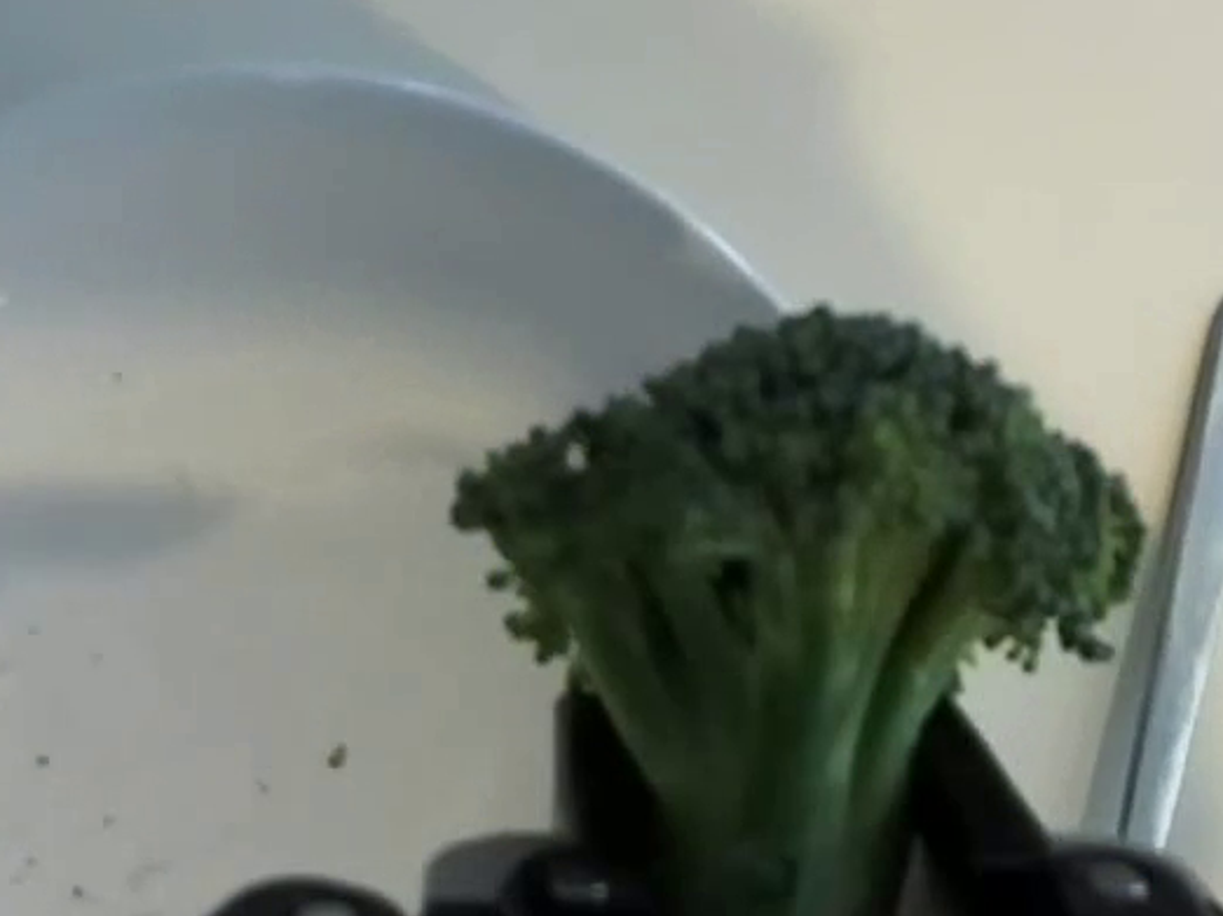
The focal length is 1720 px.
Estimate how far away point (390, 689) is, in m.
0.266
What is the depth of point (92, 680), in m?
0.259
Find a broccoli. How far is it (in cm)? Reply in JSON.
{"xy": [823, 518], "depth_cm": 14.0}
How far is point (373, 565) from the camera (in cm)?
26.4
